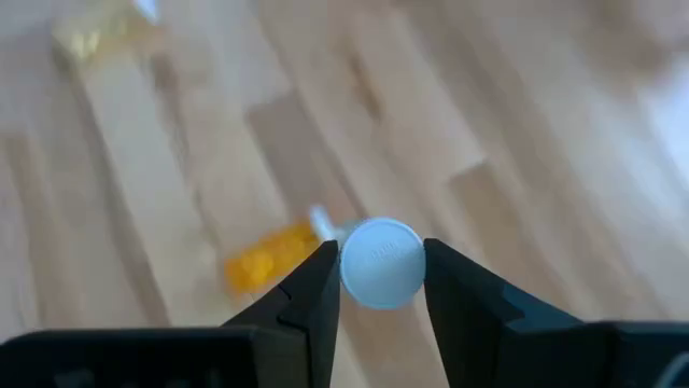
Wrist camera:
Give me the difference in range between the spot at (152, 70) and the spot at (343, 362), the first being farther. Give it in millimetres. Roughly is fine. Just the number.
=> 32
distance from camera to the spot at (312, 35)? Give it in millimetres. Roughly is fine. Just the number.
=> 244
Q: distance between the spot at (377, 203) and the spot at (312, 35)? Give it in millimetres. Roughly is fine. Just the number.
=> 127
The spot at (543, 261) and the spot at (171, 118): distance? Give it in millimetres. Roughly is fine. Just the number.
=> 256
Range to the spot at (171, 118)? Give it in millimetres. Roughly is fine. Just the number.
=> 228
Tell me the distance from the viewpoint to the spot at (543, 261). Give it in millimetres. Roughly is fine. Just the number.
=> 218
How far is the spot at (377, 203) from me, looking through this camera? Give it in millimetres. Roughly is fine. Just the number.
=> 222
